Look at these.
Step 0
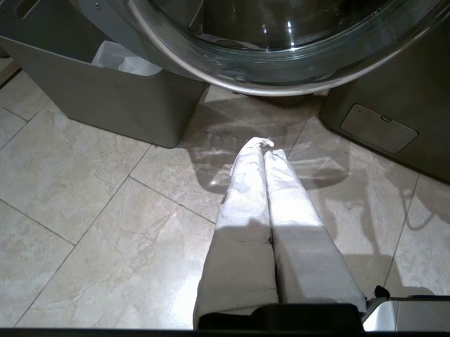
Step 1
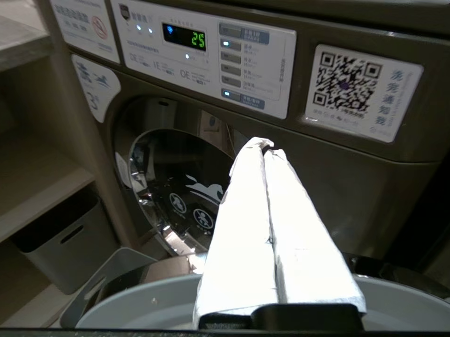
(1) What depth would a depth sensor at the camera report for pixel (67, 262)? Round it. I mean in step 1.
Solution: 0.99 meters.
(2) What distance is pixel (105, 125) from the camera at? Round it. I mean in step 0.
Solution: 0.83 meters.
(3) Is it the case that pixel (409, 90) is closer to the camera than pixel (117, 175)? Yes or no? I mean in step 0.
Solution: Yes.
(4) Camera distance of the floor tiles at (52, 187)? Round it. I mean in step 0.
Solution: 0.80 meters.
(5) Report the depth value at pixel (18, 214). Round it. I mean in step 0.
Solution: 0.77 meters.
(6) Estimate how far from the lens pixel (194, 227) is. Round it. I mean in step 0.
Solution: 0.74 meters.
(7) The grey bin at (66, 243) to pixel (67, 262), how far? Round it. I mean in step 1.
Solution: 0.08 meters.
